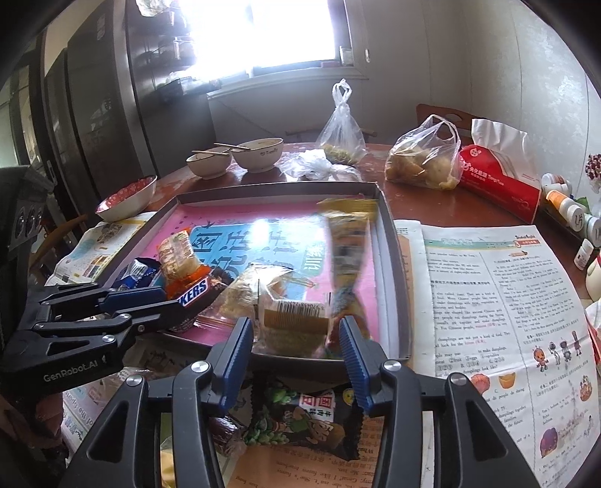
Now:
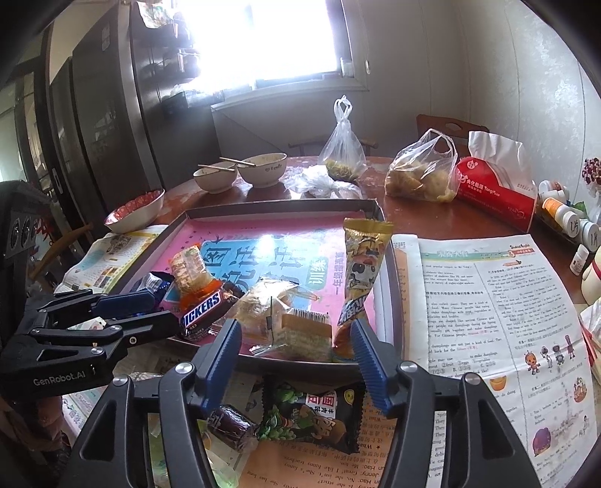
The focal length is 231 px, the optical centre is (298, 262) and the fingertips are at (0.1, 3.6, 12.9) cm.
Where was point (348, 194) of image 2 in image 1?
[346, 177]
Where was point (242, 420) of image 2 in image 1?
[229, 423]
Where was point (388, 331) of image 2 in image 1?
[392, 323]
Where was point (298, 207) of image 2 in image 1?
[293, 190]
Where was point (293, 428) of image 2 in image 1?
[286, 432]
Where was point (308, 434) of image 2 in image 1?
[302, 438]
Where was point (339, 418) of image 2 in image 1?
[338, 421]
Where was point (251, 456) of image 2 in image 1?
[239, 461]
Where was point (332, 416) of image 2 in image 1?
[329, 419]
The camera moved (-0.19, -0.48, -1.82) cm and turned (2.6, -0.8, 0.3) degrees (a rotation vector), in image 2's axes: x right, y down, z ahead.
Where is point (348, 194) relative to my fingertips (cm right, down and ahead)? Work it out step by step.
Match in image 1: (346, 177)
Lens distortion: small
Corrected for the turn = (346, 177) rotated by (-2.6, 0.8, -0.3) degrees = (348, 188)
Disparity in y = 188 - 194 = -6 px, too small to triangulate
Estimated depth ≈ 32.4 cm
Right of the camera ≈ 7.4 cm
Down from the camera ≈ -10.0 cm
Offset = (right, down, depth) - fingertips = (7.4, -10.0, 32.4) - (0.1, 3.6, 12.9) = (7.3, -13.6, 19.5) cm
Between the fingers? no
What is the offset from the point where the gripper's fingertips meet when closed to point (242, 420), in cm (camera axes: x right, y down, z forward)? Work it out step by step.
Match in image 1: (229, 423)
Lens distortion: noticeable, but triangulation still works here
Corrected for the turn = (229, 423) rotated by (-2.6, 0.8, -0.3) degrees = (231, 439)
Disparity in y = 439 - 420 = 19 px
Pixels from centre = 439 - 262 = 177 px
Depth = (focal length * move down - pixels from centre * move ahead) / disparity = (231 * (-0.48) - 177 * (-1.82)) / 19 = (-110.88 - (-322.14)) / 19 = 211.26 / 19 = 11.1 cm
Right of the camera ≈ -3.3 cm
Down from the camera ≈ 9.4 cm
Offset = (right, down, depth) - fingertips = (-3.3, 9.4, 11.1) - (0.1, 3.6, 12.9) = (-3.4, 5.8, -1.8) cm
Between the fingers? no
